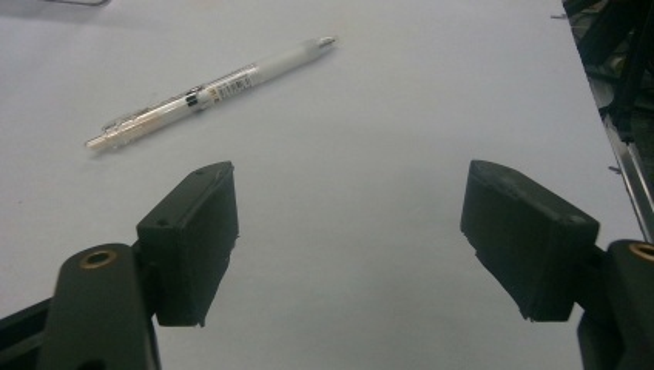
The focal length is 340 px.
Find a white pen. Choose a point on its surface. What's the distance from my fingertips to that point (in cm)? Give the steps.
Where the fingertips would meet: at (353, 204), depth ≈ 11.2 cm
White pen: at (134, 125), depth ≈ 17.4 cm
Ahead = object depth - fingertip depth = 17.4 - 11.2 = 6.2 cm
Right of the fingertips ≈ -10.9 cm
Down from the fingertips ≈ -3.8 cm
Straight-line distance = √(ahead² + right² + down²) = √(6.2² + (-10.9)² + (-3.8)²) = 13.1 cm
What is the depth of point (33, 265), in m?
0.141
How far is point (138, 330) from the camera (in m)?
0.050
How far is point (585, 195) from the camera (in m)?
0.153
